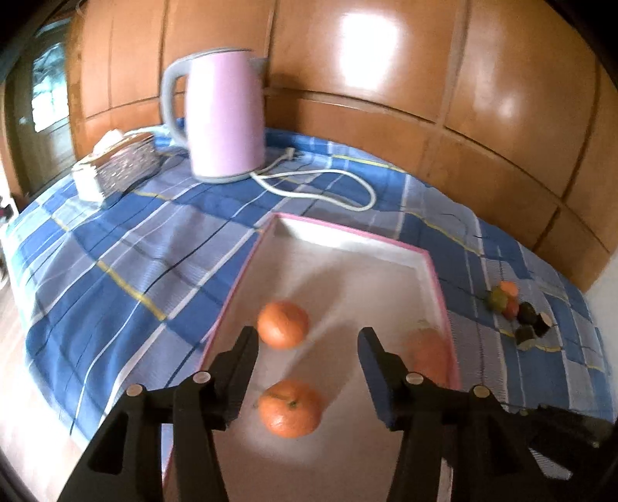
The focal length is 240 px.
Tell me the distance between the camera and the spot at [257, 243]. 21.6 cm, roughly.
Let me check the distance from the spot at [304, 390] to the spot at [144, 280]. 19.1 cm or so.
How much more distant from the viewpoint is the spot at [249, 242] than the spot at [304, 390]? Just about 13.7 cm.
Give me the depth of the spot at [343, 205]. Somewhere near 33.9 cm.
Is it the spot at [144, 280] or the spot at [357, 161] that's closer to the camera? That would be the spot at [144, 280].
Distance from the spot at [308, 452] to the spot at [357, 161]? Around 48.4 cm.
Distance of the spot at [308, 452] from camera < 20 cm? yes
What's the straight distance from the spot at [343, 205] over to the spot at [257, 243]? approx 17.3 cm
